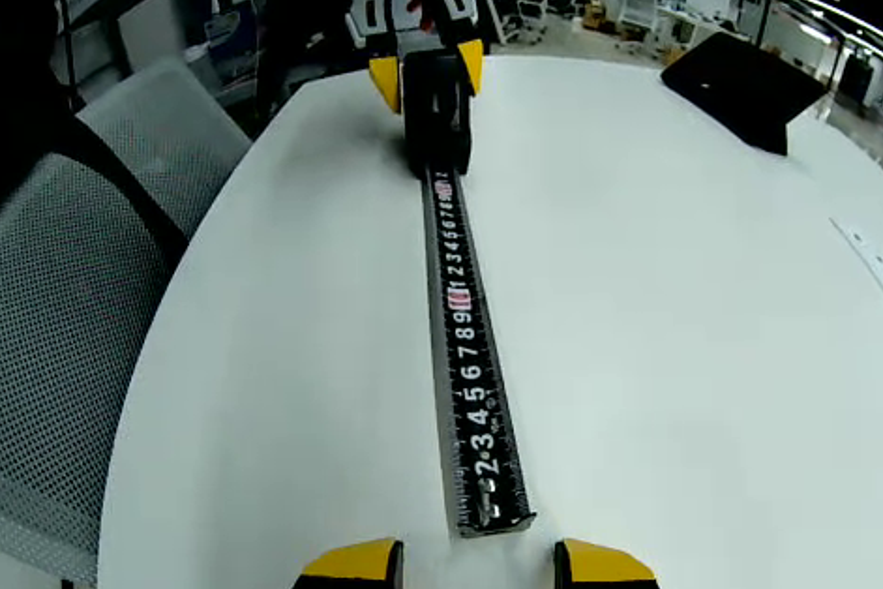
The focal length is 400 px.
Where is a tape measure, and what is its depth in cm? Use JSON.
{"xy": [488, 496], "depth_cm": 12.9}
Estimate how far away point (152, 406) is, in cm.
15.8
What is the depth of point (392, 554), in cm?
9.1
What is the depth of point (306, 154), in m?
0.301
